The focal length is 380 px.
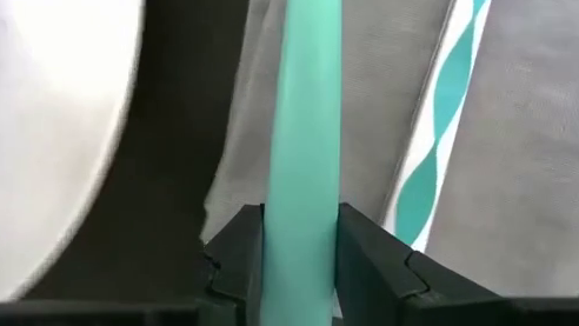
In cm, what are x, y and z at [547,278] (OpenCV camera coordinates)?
(8.7, 3.9, 13.4)

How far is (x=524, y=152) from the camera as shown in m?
0.13

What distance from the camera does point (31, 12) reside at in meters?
0.11

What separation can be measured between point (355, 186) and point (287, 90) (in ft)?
0.14

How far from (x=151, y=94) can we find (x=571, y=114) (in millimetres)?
136

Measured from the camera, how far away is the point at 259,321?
9.3 centimetres

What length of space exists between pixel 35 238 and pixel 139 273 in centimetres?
3.6

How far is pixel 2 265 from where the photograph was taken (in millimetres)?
119

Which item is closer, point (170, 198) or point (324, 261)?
point (324, 261)

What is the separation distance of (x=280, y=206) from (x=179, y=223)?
51mm

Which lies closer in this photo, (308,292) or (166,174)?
(308,292)

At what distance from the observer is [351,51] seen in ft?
0.39

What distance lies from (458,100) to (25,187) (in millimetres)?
140

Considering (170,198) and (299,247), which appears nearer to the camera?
(299,247)

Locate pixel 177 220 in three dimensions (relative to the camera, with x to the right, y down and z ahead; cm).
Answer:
(-3.9, 2.0, 13.2)

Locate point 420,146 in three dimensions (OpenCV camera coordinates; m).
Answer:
(0.039, -0.005, 0.118)

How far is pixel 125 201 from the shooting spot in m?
0.13

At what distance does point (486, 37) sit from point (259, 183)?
3.31 inches

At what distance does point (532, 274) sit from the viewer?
134 mm

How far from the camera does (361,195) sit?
126 mm

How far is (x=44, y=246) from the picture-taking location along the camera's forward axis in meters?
0.12
